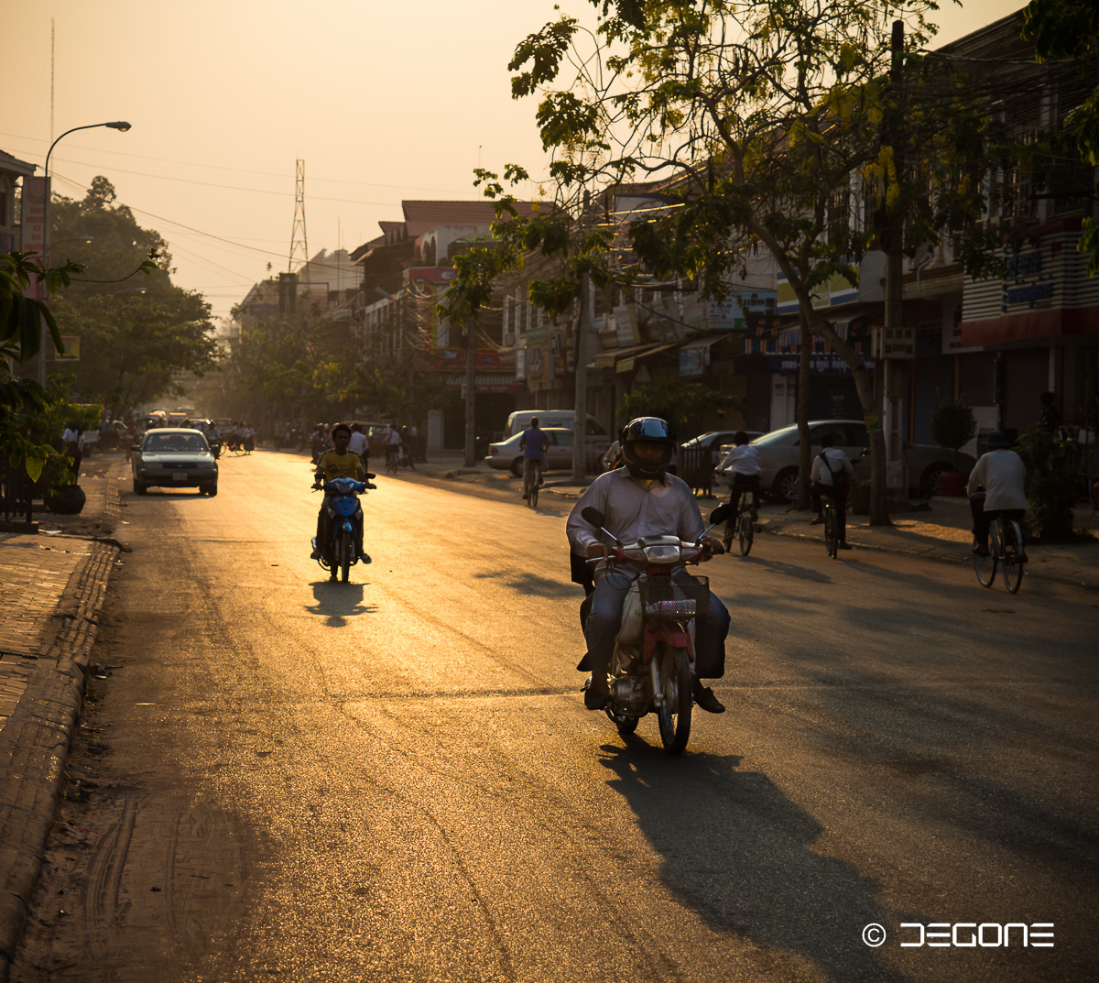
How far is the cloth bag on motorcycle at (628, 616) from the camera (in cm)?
641.0
